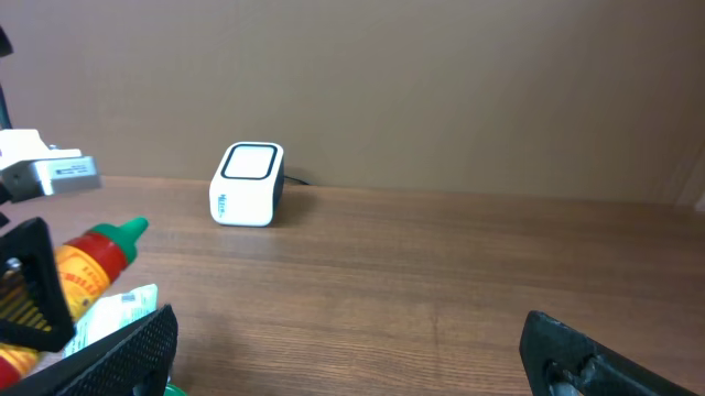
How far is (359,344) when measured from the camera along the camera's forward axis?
1.049 ft

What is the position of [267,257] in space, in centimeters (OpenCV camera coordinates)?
(-10.1, 7.5, 43.9)

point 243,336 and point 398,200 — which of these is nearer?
point 243,336

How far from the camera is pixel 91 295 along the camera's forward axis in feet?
0.772

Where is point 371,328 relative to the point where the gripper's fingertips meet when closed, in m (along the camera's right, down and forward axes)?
(0.022, 0.090, 0.243)

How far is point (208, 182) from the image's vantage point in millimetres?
643

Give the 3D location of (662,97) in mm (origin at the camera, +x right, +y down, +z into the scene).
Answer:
(469, -149, 529)

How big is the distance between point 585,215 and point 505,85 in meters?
0.242

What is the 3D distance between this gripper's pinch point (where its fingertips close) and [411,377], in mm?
232

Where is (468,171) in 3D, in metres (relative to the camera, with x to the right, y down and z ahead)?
(0.203, -0.044, 0.605)

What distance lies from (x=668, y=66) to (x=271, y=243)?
616 mm

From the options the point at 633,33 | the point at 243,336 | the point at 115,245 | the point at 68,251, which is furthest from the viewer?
the point at 633,33

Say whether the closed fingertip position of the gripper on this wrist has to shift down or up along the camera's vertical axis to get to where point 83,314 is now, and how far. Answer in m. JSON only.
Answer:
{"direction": "down", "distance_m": 0.041}

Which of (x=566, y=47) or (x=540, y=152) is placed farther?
(x=540, y=152)

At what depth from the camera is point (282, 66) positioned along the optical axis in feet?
1.821

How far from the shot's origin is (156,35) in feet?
1.802

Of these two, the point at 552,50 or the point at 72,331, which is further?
the point at 552,50

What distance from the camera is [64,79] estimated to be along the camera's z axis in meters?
0.592

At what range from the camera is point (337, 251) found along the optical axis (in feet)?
1.491

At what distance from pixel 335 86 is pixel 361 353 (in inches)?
15.79

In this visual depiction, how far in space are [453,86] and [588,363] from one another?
53.2 cm

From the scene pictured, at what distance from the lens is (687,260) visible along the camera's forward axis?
453 millimetres

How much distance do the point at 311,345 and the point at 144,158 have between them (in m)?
0.511

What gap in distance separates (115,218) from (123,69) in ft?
0.812

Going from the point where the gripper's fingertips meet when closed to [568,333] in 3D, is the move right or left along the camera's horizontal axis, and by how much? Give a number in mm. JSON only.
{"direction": "right", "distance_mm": 48}

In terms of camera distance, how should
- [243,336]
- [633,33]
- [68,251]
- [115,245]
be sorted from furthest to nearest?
[633,33]
[243,336]
[115,245]
[68,251]

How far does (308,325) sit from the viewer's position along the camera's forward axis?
340 mm
